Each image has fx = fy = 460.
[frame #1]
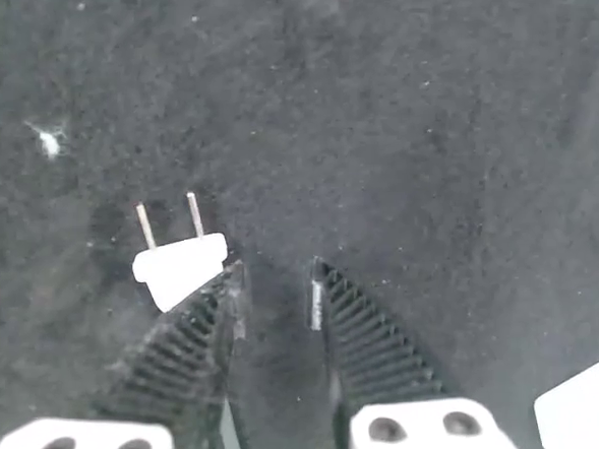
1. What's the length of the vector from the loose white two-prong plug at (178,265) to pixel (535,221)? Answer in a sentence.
Taking depth into account, the loose white two-prong plug at (178,265) and pixel (535,221) are 4.7 inches apart.
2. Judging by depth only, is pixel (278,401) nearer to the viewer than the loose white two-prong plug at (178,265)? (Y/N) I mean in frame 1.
N
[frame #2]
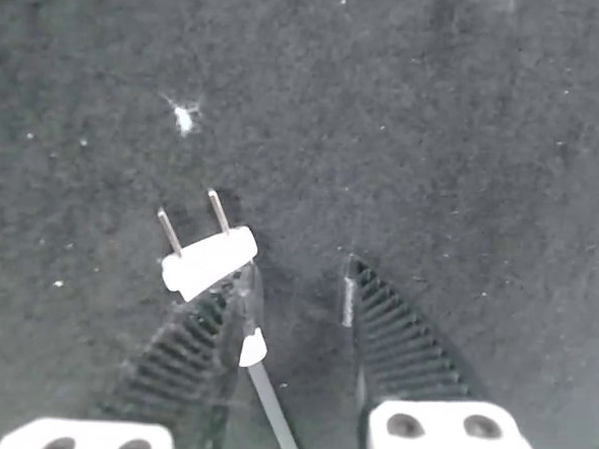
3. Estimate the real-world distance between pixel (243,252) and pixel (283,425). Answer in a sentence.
The direct distance between pixel (243,252) and pixel (283,425) works out to 2.4 inches.
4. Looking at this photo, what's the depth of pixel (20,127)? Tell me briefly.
The z-distance from the camera to pixel (20,127) is 4.0 inches.
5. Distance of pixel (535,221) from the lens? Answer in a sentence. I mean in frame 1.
Seen from the camera, pixel (535,221) lies at a depth of 6.3 inches.
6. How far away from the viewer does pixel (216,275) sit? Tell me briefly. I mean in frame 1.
Looking through the camera, pixel (216,275) is about 4.5 inches away.
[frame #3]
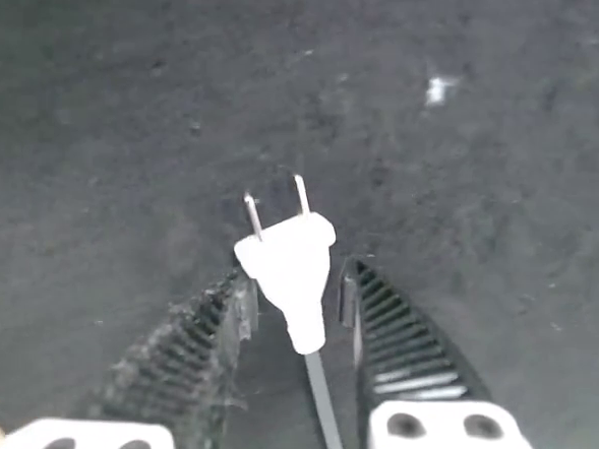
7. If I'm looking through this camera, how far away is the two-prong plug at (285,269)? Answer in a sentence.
The two-prong plug at (285,269) lies at roughly 4.4 inches from the camera.
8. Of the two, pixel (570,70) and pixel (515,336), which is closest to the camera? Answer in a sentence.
For pixel (570,70) versus pixel (515,336), closer to the camera is pixel (570,70).
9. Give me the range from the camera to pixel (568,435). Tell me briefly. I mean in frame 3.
The scene depth at pixel (568,435) is 7.4 inches.
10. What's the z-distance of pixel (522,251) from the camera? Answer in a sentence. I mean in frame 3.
The estimated depth of pixel (522,251) from the camera is 5.7 inches.
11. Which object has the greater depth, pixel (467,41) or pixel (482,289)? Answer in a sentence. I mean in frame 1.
Of pixel (467,41) and pixel (482,289), the one with the larger depth is pixel (482,289).
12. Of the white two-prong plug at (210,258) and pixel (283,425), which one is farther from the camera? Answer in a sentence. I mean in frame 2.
Looking at pixel (283,425) and the white two-prong plug at (210,258), the one further back is pixel (283,425).
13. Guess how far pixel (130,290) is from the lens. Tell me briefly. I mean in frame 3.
The depth of pixel (130,290) is 4.5 inches.
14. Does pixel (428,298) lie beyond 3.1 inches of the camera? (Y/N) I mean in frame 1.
Y
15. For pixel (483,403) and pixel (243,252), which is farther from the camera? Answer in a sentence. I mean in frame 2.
Given pixel (483,403) and pixel (243,252), the farther one from the lens is pixel (243,252).
